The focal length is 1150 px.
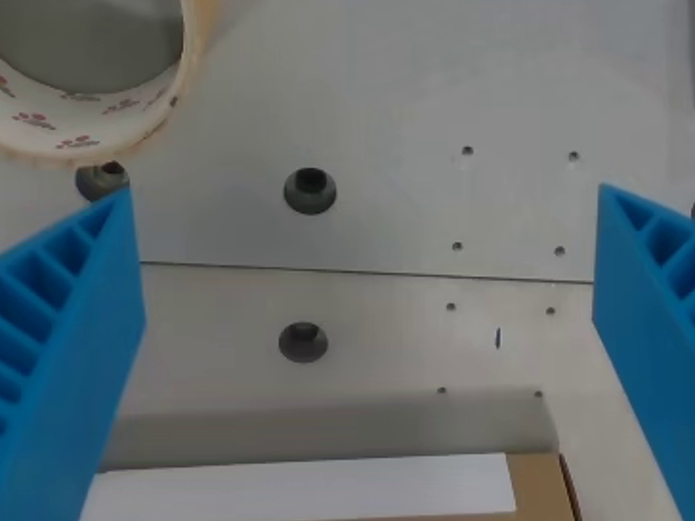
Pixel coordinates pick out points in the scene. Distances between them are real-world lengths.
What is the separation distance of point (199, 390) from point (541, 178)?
5.88 inches

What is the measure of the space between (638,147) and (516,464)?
12.9 centimetres

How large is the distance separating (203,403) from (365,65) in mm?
146

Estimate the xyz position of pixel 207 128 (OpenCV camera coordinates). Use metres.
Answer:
(-0.047, -0.044, 0.384)

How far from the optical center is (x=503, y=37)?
1.206 feet

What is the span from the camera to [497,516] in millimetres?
411

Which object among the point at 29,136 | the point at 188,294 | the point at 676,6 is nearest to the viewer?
the point at 29,136

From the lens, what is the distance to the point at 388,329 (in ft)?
1.380

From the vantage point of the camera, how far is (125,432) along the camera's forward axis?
442 millimetres

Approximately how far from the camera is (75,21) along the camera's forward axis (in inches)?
14.40

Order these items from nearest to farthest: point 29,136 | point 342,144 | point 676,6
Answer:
point 29,136
point 676,6
point 342,144

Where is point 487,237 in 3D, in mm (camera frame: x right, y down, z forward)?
(49, -8, 403)

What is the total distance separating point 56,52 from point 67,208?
0.056 meters

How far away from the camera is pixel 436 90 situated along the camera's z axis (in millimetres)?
376

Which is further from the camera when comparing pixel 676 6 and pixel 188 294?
pixel 188 294

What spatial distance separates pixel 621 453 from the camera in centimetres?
44.6

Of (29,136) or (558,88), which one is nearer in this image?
(29,136)

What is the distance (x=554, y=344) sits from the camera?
424 mm

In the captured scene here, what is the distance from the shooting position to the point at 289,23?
1.200 feet

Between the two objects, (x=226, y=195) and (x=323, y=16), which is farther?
(x=226, y=195)

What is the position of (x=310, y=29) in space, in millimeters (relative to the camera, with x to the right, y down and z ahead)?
(-12, -74, 366)

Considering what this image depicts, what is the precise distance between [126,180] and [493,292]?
0.443ft

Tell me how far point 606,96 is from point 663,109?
20 mm
